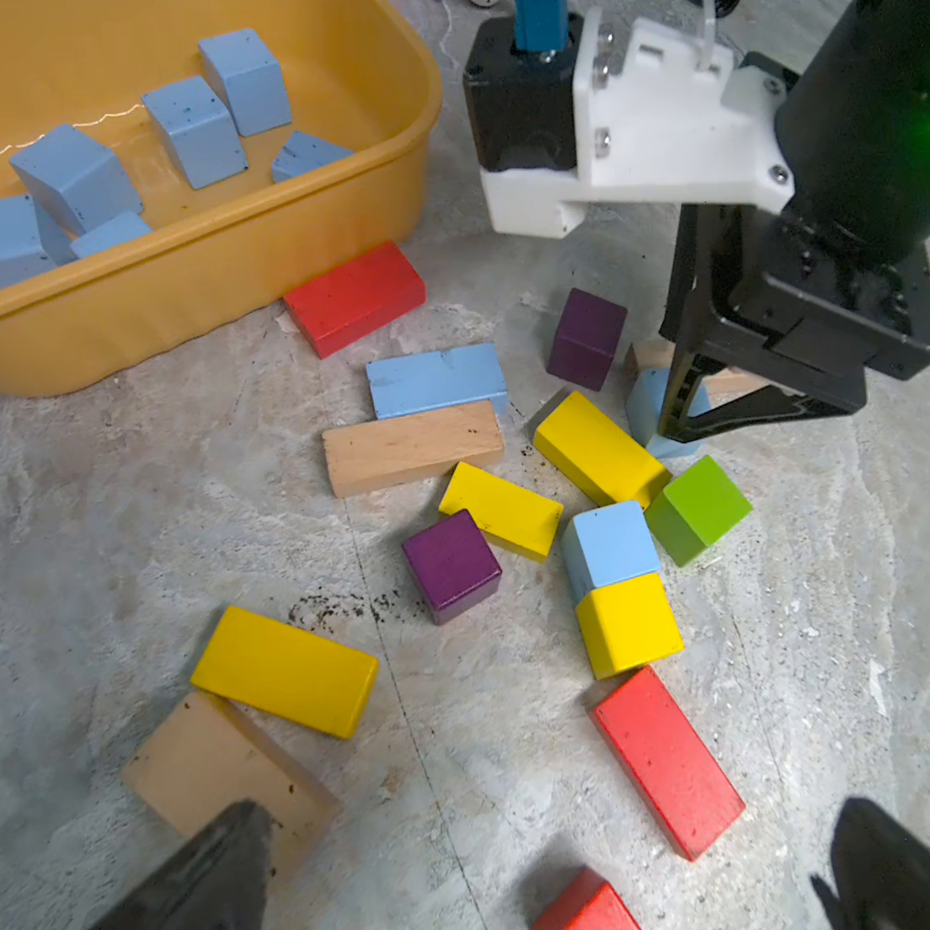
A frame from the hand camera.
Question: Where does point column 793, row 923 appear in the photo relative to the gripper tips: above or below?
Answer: below

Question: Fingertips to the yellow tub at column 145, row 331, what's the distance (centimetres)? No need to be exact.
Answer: 25

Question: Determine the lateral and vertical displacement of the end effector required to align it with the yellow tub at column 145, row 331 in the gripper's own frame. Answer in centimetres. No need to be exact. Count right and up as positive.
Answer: (-17, 4)

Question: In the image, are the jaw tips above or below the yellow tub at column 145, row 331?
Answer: below

